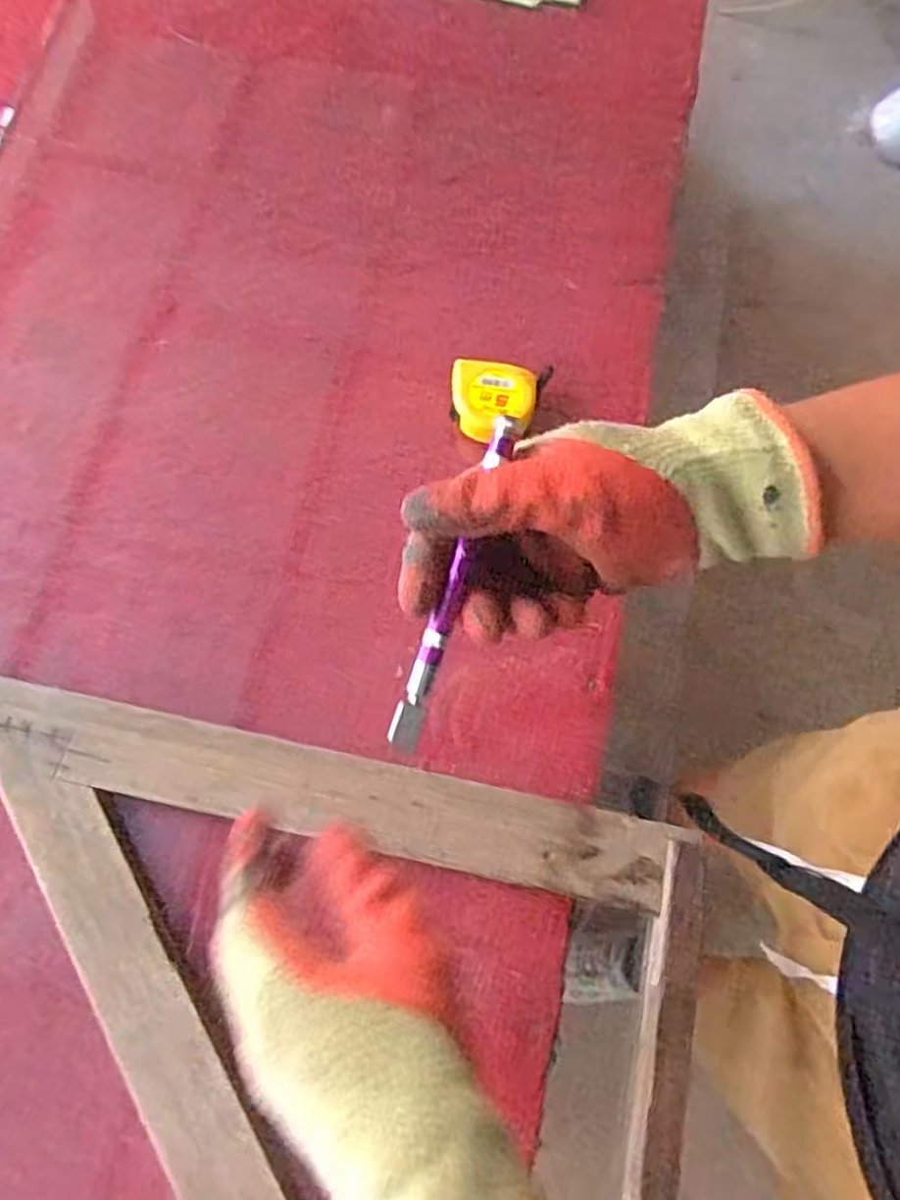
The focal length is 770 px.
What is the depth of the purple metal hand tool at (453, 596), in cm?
36.8
